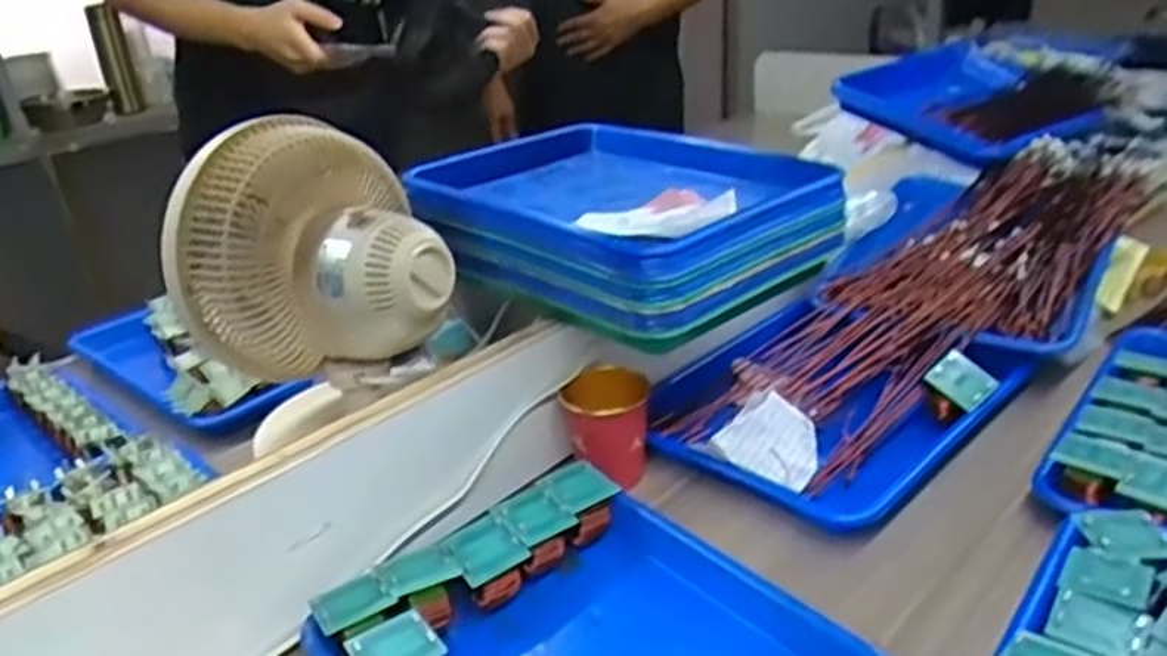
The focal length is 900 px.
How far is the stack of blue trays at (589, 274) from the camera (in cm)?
81.7
